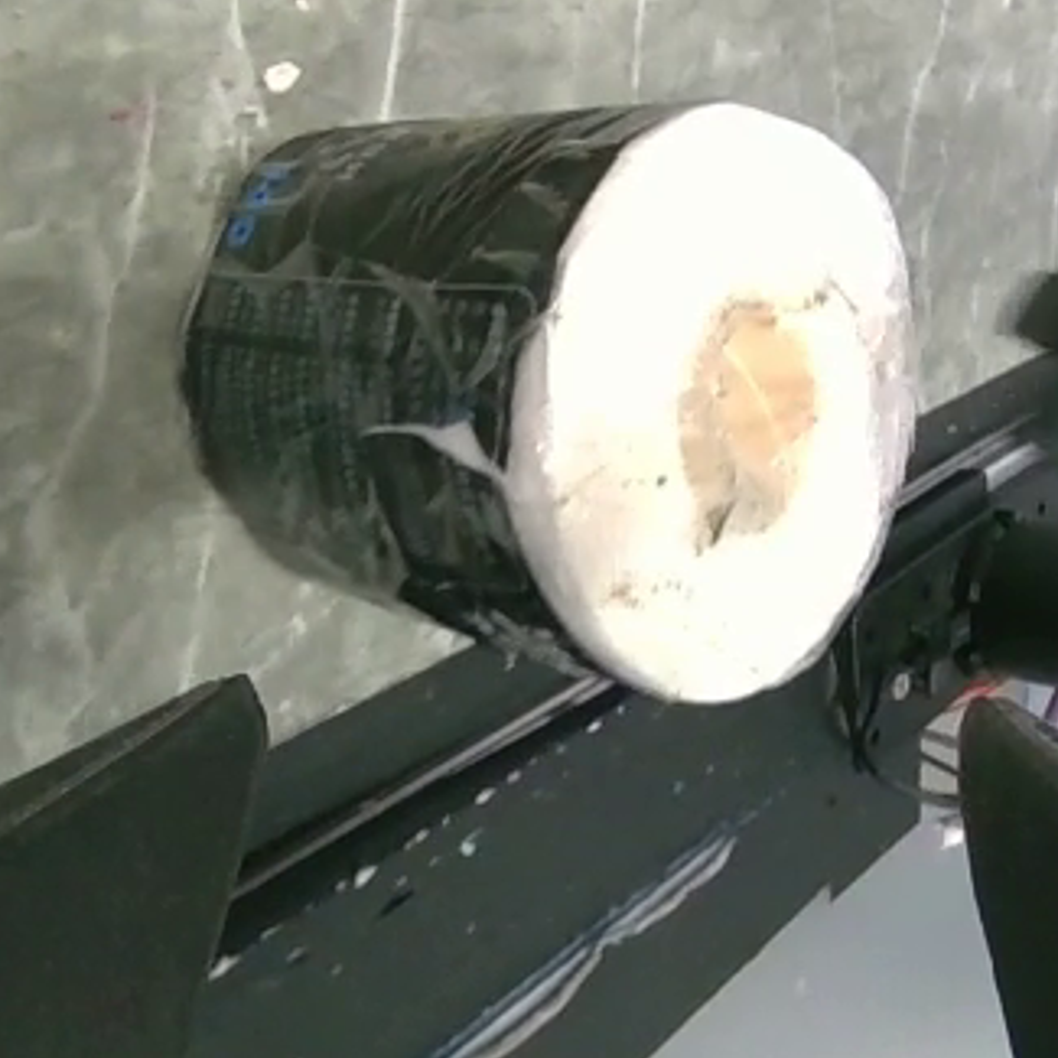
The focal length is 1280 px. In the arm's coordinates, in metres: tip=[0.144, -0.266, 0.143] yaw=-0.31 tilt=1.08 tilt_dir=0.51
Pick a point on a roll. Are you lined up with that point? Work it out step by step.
Roll: pixel (551, 385)
Going straight down, the gripper lands at: (49, 575)
Gap right in the picture ~ 0.024 m
Gap up in the picture ~ 0.036 m
Picture right, in the arm's axes = (cos(yaw), sin(yaw)) = (cos(-0.31), sin(-0.31)) = (0.952, -0.305)
Picture up, in the arm's axes = (-sin(yaw), cos(yaw)) = (0.305, 0.952)
Move = gap right * picture right + gap up * picture up = 0.024 * (0.952, -0.305) + 0.036 * (0.305, 0.952) = (0.034, 0.027) m
Target = tip + move = (0.144, -0.266) + (0.034, 0.027) = (0.178, -0.239) m
Distance to move = sqrt(0.034**2 + 0.027**2) = 0.043 m
Lined up (within 0.02 m)? 0.043 >= 0.02, so no
